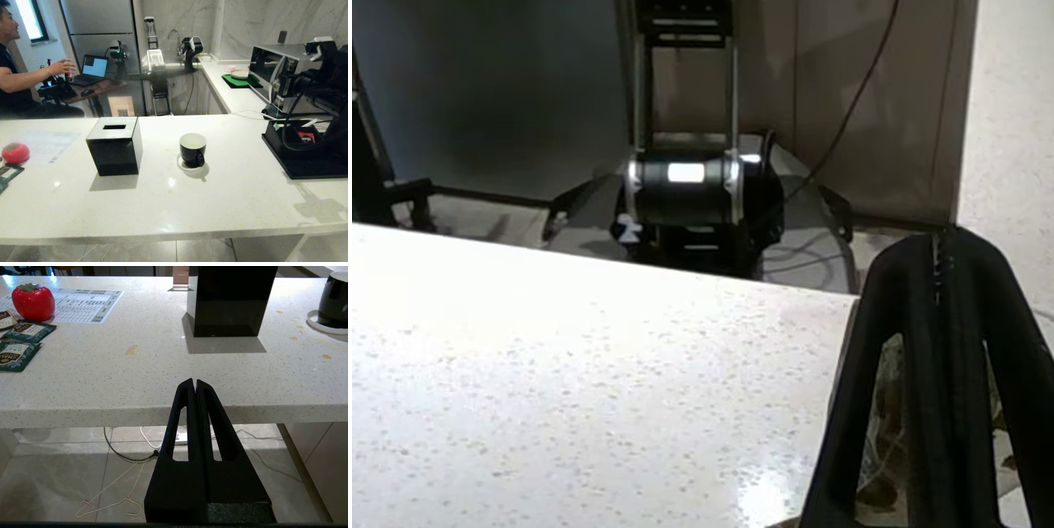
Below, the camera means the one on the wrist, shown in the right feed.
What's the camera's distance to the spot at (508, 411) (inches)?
The depth is 20.2 inches.
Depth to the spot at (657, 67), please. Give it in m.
The depth is 1.495 meters.
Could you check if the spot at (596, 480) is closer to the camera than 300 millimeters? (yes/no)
No
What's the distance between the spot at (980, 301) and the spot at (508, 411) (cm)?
Estimated: 43.9 centimeters.
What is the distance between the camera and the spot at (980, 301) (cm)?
I'd estimate 10.5 centimeters.
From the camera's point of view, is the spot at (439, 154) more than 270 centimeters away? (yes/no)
No
